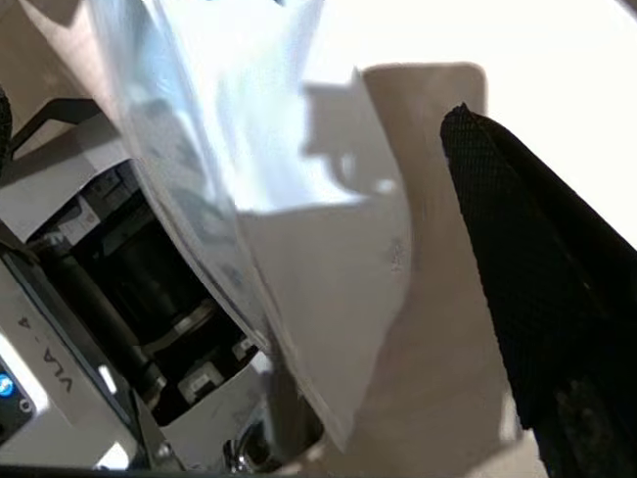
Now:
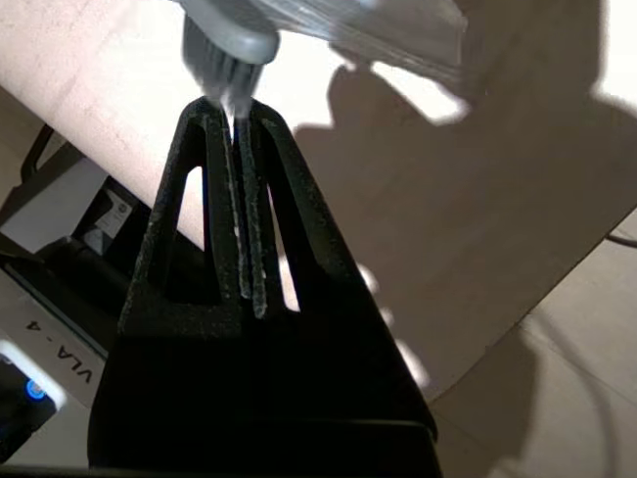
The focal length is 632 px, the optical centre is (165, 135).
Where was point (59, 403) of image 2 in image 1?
[40, 406]
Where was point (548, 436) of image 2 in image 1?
out of view
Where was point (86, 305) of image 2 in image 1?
[71, 312]
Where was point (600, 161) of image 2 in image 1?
out of view
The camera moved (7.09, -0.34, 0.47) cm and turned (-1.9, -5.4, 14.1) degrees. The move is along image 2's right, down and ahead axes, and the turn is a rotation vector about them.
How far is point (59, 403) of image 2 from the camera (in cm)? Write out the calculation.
Same point in image 1: (40, 406)
Lens distortion: small
Corrected for the turn = (40, 406) rotated by (1.9, 5.4, -14.1) degrees = (167, 394)
Shift in x = 167 − 59 = 108 px
Pixels from centre = 167 − 165 = 2 px
Depth = (focal length × move right − pixels from centre × move ahead) ÷ shift = (632 × 7.09 − 2 × 0.47) ÷ 108 = (4480.88 − 0.94) ÷ 108 = 4479.94 ÷ 108 = 41.5 cm
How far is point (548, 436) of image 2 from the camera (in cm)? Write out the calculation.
Same point in image 1: out of view, so can't triangulate
Depth by eye ≈ 96.4 cm
